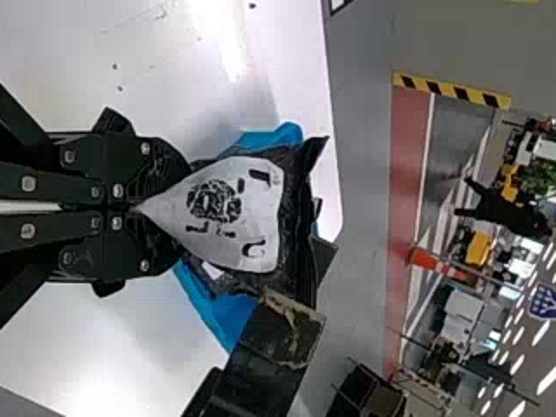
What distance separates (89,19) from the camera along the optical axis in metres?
0.334

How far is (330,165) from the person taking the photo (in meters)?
0.760

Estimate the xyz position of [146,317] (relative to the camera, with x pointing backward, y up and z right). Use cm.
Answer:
(-50.3, -14.1, -16.9)

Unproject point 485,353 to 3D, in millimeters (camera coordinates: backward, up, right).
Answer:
(-7250, -2950, 4208)

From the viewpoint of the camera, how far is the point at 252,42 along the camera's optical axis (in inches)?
18.92

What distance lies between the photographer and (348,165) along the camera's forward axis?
258.2 centimetres

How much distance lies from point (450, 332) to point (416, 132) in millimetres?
5789

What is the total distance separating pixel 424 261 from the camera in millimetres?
4672

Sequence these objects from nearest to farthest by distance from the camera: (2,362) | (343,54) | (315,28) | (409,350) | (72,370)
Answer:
(2,362) < (72,370) < (315,28) < (343,54) < (409,350)

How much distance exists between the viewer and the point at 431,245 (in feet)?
19.132

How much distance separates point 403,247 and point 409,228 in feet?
0.899

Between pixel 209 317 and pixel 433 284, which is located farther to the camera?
pixel 433 284

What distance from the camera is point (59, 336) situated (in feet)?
1.366

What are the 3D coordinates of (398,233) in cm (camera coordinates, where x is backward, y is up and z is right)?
(-418.8, -28.8, 138.1)

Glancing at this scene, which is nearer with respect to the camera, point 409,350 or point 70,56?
point 70,56

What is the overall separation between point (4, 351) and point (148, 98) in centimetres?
28.2

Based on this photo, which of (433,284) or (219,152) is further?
(433,284)

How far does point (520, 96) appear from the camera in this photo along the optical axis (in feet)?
6.899

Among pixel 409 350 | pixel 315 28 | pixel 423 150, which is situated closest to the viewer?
pixel 315 28

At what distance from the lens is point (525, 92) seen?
2.071 metres

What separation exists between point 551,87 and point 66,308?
2.469m

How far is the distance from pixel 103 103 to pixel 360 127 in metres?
2.316

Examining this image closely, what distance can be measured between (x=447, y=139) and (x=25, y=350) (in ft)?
15.502
